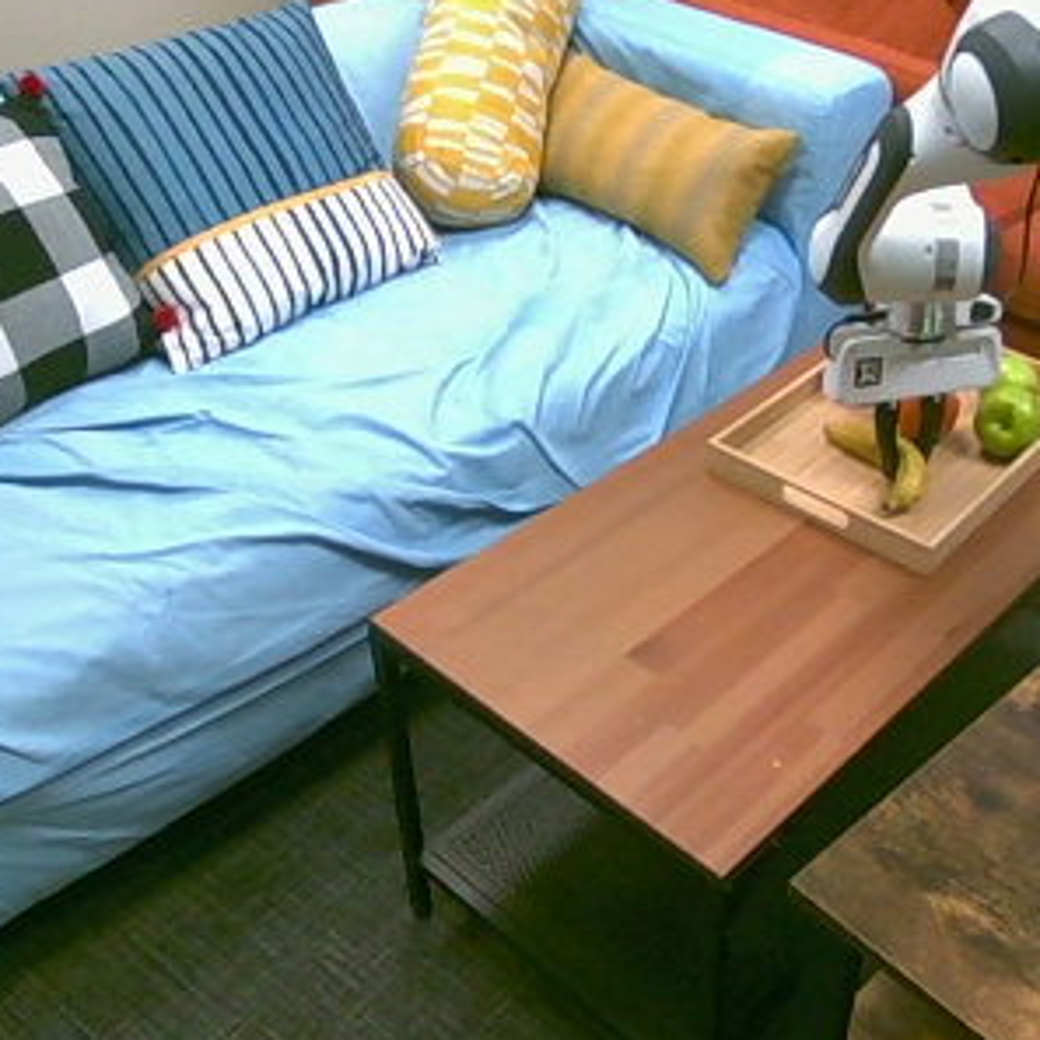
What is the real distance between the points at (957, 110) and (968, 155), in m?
0.038
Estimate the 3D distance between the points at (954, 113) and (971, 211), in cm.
20.5
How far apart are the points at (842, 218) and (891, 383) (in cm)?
23.9
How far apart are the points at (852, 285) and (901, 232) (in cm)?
6.6
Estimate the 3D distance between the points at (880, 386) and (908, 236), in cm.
20.9
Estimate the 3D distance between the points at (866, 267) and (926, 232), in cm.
6.7
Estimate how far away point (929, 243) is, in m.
1.292
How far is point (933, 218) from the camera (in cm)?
130.1
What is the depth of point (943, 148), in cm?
113.3
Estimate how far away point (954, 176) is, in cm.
115.3
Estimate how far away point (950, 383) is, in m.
1.481
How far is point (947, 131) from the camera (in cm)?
112.6
